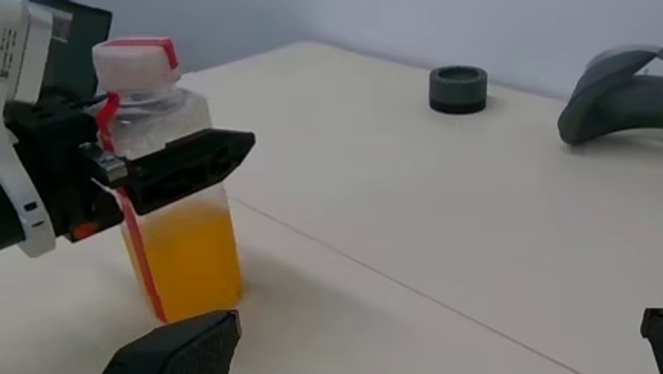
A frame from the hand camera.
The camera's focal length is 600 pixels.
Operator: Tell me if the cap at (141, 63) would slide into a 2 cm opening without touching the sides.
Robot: no
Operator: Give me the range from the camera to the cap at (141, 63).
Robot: 28.1 cm
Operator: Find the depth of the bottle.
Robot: 33.4 cm
